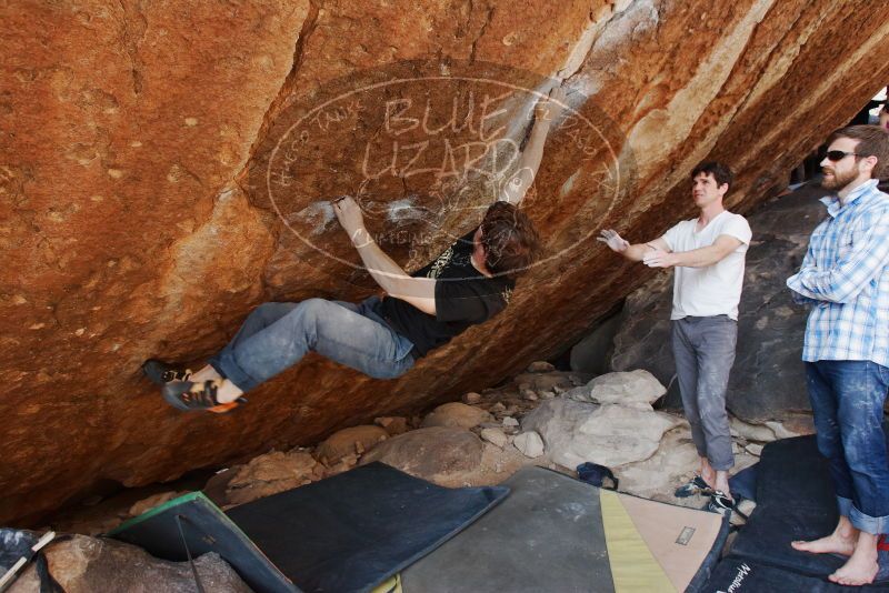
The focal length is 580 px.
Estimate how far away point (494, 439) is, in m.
3.869
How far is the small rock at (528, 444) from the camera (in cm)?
377.1
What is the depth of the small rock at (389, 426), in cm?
457.0
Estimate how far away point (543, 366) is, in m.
6.098
